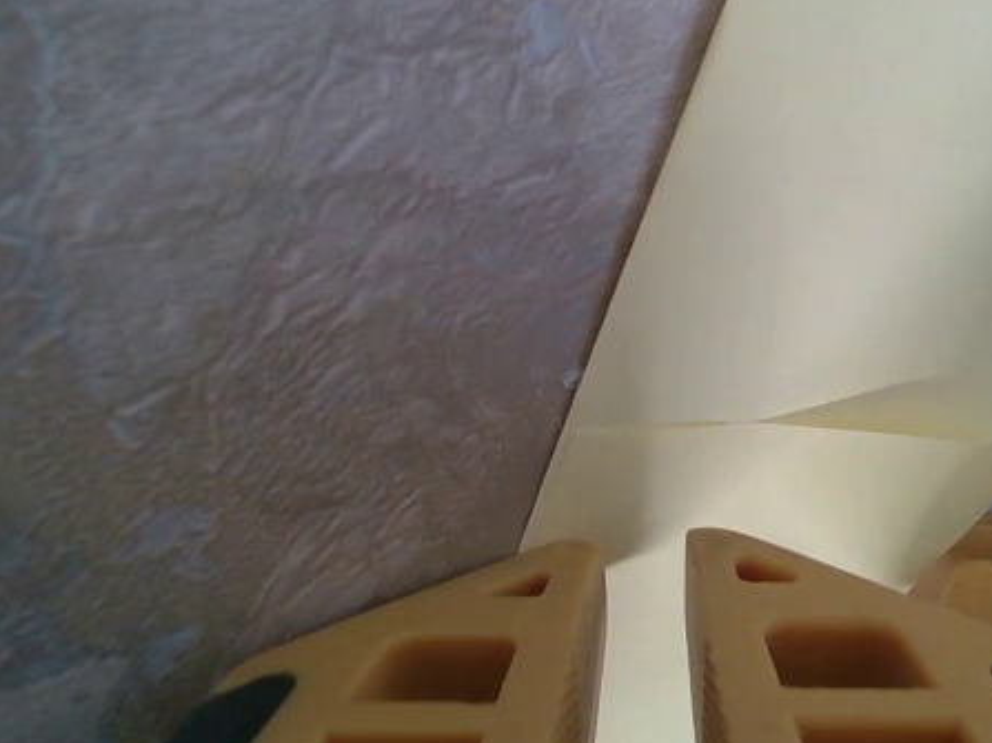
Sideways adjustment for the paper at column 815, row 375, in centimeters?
right by 2.3 cm

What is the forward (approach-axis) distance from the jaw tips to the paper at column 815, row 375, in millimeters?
23 mm

